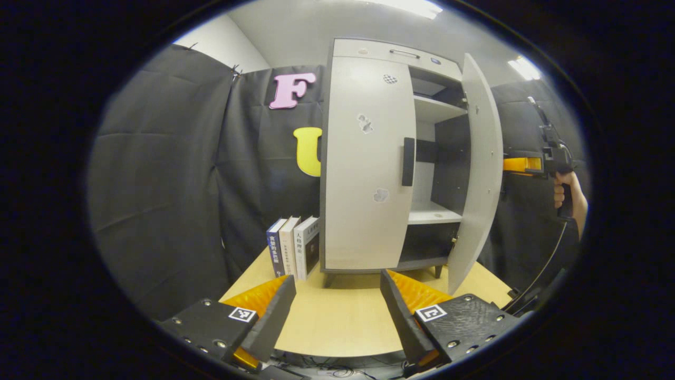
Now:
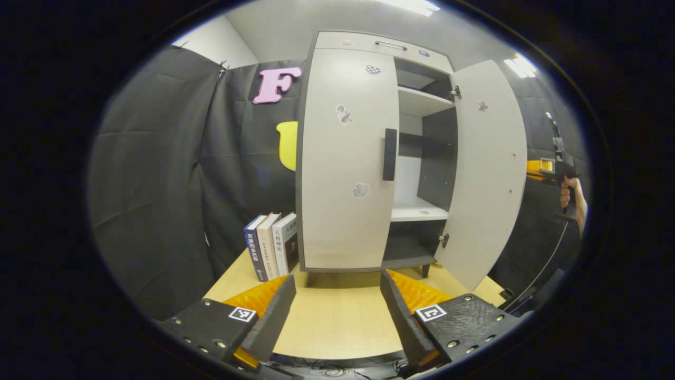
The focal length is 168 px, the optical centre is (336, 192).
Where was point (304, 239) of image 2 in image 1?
[325, 242]
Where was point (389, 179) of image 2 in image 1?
[407, 184]
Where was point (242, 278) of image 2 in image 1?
[259, 279]
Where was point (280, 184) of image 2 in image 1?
[298, 189]
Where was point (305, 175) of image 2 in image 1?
[329, 181]
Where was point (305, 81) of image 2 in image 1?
[323, 89]
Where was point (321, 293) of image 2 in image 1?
[339, 293]
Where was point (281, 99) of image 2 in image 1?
[297, 105]
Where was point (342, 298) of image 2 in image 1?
[359, 299]
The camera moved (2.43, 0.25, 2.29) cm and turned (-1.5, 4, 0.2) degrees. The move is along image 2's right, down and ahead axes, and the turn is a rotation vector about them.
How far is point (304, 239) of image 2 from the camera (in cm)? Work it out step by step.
Match in image 1: (325, 242)
Lens distortion: too large to triangulate
Estimated depth ~ 39.7 cm
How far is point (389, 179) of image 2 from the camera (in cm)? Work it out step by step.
Match in image 1: (407, 184)
Lens distortion: small
Corrected for the turn = (407, 184) rotated by (1.5, -4, -0.2) degrees = (394, 180)
Disparity in x = 394 - 389 = 5 px, too small to triangulate
Estimated depth ~ 35.7 cm
